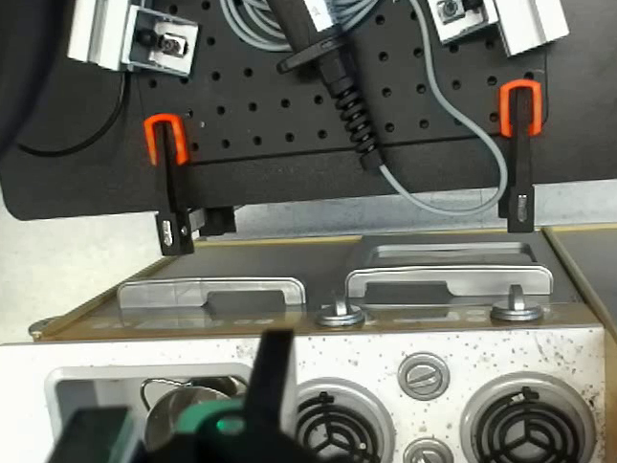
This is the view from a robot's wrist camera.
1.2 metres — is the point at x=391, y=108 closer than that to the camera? Yes.
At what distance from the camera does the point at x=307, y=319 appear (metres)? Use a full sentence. Along the camera's viewing axis, the point at x=307, y=319 is 0.778 metres out.
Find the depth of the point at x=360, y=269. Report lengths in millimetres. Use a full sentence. The depth of the point at x=360, y=269 is 846 millimetres.
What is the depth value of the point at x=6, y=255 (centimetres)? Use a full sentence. The distance from the camera to the point at x=6, y=255 is 149.5 centimetres.
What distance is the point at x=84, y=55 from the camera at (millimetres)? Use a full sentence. The z-distance from the camera to the point at x=84, y=55 is 559 millimetres.
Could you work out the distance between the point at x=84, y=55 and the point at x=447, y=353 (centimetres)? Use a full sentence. A string stretched from the point at x=84, y=55 to the point at x=447, y=353 would measure 42.2 centimetres.
